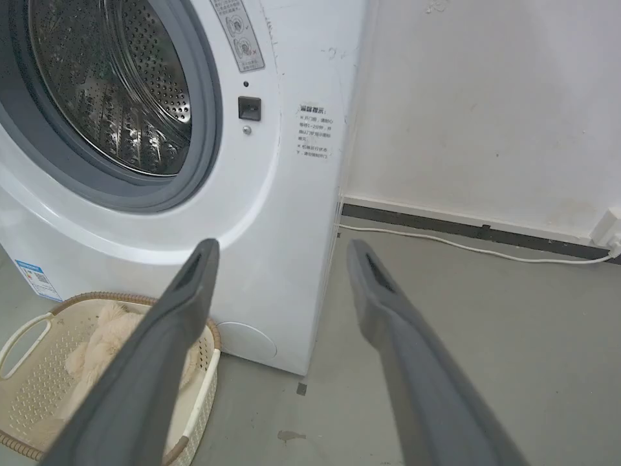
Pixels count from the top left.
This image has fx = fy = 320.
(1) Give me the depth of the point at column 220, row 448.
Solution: about 19.1 in
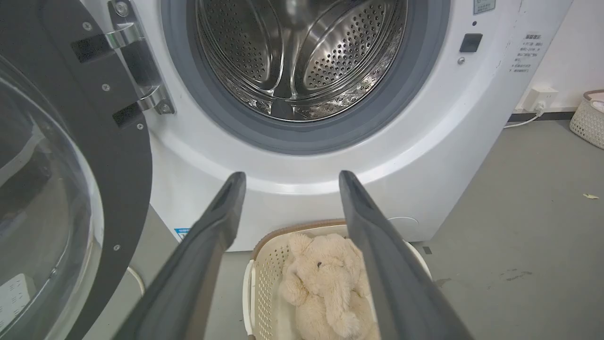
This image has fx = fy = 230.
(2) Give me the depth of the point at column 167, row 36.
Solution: about 10.5 in
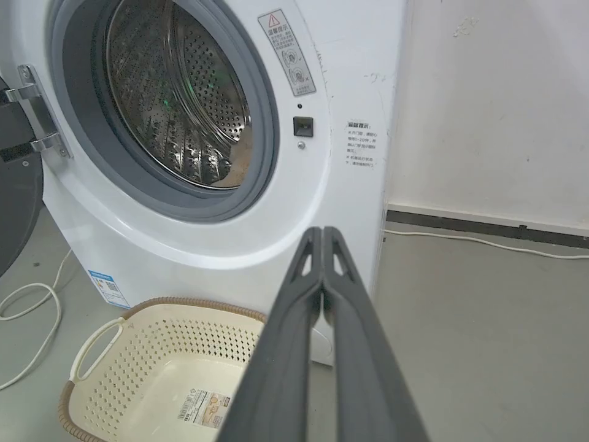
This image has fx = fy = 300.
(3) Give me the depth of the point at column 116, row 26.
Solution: about 16.6 in
